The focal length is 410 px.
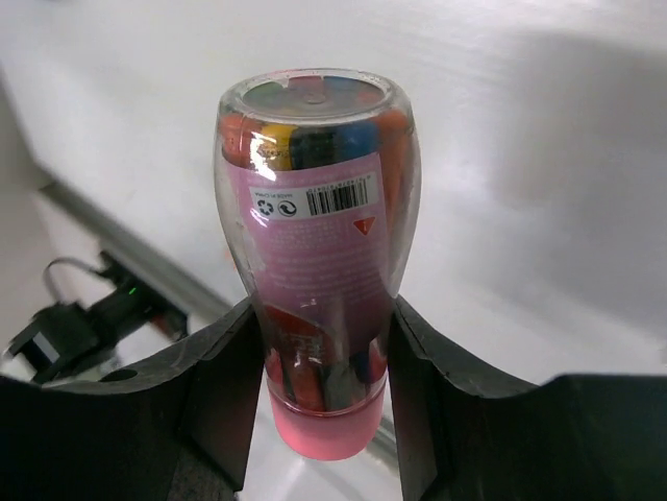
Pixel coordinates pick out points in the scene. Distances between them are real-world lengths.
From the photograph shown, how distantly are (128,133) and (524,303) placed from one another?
14.79 inches

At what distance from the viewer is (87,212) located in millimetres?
579

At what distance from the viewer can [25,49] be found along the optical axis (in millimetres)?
438

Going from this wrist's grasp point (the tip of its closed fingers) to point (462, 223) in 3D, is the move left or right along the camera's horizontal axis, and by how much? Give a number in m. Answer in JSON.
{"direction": "right", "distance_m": 0.070}

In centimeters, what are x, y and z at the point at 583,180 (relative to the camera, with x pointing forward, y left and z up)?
(17.3, -10.3, 2.9)

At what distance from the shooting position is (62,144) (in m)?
0.51

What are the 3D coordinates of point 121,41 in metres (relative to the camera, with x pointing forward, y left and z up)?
(0.325, 0.178, 0.166)

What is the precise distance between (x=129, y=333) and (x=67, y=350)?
8.6cm

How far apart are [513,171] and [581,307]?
0.08m

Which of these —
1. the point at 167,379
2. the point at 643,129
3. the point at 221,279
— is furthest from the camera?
the point at 221,279

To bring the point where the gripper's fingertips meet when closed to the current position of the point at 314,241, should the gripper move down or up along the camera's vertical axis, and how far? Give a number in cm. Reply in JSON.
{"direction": "up", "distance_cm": 2.0}

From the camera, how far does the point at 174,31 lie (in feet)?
0.93

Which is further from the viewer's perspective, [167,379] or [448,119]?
[448,119]

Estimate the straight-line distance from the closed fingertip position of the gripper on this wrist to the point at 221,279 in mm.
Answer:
297

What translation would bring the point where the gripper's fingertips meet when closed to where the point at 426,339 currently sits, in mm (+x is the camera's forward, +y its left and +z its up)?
(-52, -26, -3)

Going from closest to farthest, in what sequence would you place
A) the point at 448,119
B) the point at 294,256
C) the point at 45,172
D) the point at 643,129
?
the point at 294,256
the point at 643,129
the point at 448,119
the point at 45,172

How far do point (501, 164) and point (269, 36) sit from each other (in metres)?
0.15

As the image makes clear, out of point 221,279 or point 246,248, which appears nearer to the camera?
point 246,248

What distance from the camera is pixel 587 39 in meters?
0.15

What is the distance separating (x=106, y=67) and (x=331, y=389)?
0.37m

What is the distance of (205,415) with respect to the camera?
0.255 feet

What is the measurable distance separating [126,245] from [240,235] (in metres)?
0.52

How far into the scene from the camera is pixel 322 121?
8.1 centimetres

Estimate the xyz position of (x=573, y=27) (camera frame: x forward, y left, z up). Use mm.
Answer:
(150, -86, 82)

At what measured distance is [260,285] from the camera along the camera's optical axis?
0.10m

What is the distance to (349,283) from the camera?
0.321ft

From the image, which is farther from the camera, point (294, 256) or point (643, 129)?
point (643, 129)
